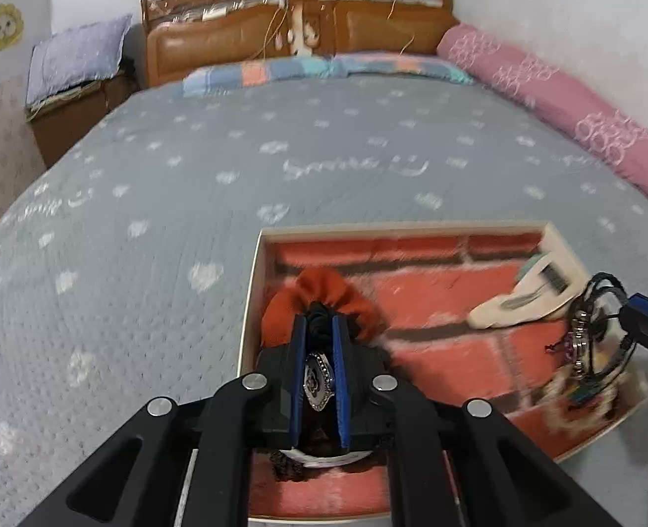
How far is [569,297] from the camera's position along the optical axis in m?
0.21

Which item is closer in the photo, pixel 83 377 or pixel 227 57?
pixel 83 377

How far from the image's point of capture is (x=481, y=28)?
3.605 ft

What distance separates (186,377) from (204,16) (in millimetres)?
1721

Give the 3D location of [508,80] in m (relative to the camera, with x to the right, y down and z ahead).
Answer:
(0.730, -0.705, 0.880)

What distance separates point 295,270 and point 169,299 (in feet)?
0.42

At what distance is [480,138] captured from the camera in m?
0.57

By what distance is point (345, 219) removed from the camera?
35.3 cm

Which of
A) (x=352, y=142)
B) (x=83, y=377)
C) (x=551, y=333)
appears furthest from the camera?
(x=352, y=142)

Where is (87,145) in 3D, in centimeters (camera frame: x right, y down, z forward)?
(-72.1, -34.9, 67.4)

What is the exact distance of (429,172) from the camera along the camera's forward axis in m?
0.44

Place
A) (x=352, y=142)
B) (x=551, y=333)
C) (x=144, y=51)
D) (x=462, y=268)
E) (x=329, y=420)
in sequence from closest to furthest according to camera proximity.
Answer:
(x=329, y=420) → (x=551, y=333) → (x=462, y=268) → (x=352, y=142) → (x=144, y=51)

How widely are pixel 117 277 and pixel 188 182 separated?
0.21 m

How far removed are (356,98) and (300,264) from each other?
0.69m

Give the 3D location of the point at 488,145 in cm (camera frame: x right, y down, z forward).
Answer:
(34.8, -24.3, 54.2)

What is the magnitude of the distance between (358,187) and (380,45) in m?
1.37

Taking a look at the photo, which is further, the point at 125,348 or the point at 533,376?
the point at 125,348

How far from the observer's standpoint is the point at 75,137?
1.09 meters

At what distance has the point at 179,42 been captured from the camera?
113.6 cm

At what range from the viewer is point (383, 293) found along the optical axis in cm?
26.7

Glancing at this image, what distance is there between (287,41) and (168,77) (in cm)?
64.3

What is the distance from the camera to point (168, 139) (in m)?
0.61

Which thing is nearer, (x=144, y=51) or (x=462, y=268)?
(x=462, y=268)
